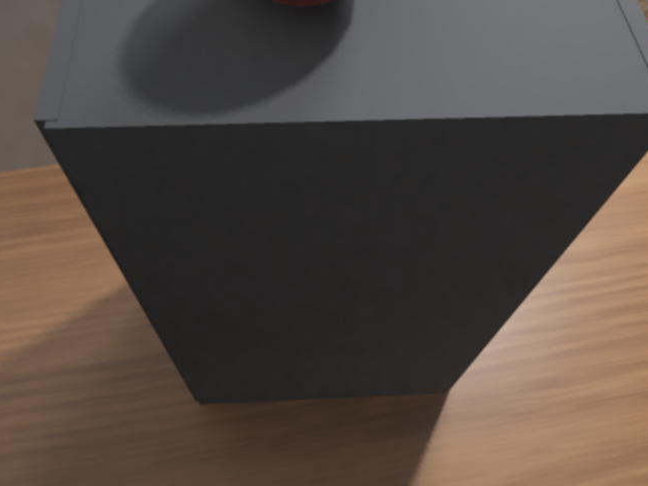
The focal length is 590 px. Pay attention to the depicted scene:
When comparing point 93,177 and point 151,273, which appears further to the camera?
point 151,273

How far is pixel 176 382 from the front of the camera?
1.844ft

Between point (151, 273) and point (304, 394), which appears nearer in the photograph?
point (151, 273)

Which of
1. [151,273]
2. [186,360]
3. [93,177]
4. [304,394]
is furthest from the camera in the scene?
[304,394]

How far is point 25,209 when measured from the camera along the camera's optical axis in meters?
0.649

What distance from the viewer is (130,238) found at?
280 millimetres

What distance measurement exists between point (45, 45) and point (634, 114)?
0.864m

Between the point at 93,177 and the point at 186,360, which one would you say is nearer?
the point at 93,177

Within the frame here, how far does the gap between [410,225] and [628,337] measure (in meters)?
0.428

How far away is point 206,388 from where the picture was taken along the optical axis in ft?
1.660

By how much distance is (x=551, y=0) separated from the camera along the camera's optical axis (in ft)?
0.836

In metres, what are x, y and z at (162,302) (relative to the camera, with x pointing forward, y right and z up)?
(0.346, -0.095, -0.035)

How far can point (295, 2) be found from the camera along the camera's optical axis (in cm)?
22.8

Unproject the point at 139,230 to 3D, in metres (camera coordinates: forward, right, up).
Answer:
(0.274, -0.087, 0.006)

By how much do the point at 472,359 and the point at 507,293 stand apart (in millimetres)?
132

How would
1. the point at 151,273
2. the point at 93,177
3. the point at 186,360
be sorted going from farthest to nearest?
the point at 186,360 > the point at 151,273 > the point at 93,177

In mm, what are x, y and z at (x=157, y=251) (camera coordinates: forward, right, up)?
(293, -83, -4)

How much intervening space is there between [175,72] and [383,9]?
91 mm

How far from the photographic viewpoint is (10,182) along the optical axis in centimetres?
66.6

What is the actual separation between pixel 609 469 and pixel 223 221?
460 millimetres

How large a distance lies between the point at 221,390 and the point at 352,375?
117 mm

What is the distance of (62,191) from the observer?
2.174 feet

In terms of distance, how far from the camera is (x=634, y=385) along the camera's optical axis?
0.580 metres
